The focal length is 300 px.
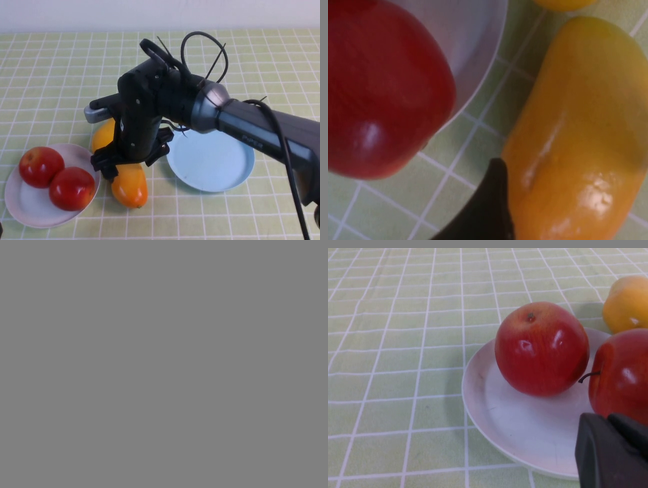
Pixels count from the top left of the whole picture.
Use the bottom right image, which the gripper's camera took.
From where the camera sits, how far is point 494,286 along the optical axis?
1.505 ft

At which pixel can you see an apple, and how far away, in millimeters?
[622, 377], 201 millimeters

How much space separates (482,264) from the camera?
519 mm

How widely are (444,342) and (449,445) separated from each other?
0.478ft

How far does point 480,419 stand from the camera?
9.99 inches

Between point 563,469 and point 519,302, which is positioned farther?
point 519,302

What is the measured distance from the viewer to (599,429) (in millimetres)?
96

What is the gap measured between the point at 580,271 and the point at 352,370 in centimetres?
37.0

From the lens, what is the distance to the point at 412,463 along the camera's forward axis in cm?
23.8

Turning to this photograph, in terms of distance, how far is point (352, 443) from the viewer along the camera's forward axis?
0.834 ft

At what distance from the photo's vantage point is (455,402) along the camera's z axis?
0.28 meters

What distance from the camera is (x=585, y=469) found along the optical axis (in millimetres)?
101

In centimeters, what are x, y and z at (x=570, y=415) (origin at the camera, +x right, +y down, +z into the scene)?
(7.4, 3.8, 26.4)

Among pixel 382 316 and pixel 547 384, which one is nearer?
pixel 547 384

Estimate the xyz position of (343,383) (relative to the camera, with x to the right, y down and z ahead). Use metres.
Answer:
(-0.144, 0.012, 0.309)

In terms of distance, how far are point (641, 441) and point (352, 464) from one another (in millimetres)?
220

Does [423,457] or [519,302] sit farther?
[519,302]

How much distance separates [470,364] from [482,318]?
114 millimetres
